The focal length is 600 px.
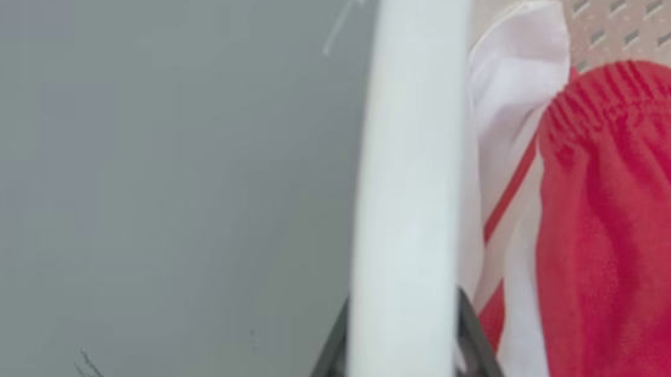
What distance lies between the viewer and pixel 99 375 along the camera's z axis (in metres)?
0.290

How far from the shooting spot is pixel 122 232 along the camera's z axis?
321 mm

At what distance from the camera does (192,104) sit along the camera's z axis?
0.367 m

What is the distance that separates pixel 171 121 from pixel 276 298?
14.0 centimetres

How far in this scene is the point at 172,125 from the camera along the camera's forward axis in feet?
1.193

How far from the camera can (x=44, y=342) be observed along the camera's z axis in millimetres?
309

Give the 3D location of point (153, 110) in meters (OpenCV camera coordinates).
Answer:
(-0.108, -0.046, 0.377)

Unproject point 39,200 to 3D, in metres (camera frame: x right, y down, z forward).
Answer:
(-0.170, 0.008, 0.360)

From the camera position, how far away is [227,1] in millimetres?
409

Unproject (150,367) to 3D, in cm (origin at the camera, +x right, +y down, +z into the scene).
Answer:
(-8.7, 8.5, 28.1)

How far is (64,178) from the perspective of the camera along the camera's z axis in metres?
0.366

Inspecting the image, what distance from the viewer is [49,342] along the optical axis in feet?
1.007

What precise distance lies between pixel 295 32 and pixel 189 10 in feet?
0.337

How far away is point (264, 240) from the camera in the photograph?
295 millimetres
